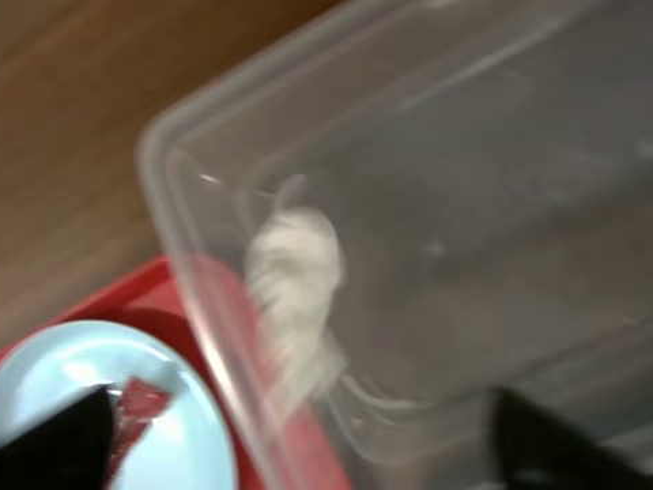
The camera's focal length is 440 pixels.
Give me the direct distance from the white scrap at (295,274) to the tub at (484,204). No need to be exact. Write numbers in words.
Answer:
Eleven centimetres.
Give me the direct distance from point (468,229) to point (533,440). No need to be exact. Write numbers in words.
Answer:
Nineteen centimetres.
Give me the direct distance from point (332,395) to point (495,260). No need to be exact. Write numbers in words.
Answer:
Twelve centimetres.
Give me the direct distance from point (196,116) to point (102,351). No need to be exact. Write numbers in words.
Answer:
Seventeen centimetres.
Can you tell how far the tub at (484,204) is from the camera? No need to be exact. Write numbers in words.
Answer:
Twenty-five centimetres.
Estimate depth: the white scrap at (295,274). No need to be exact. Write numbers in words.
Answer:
Twenty-six centimetres.
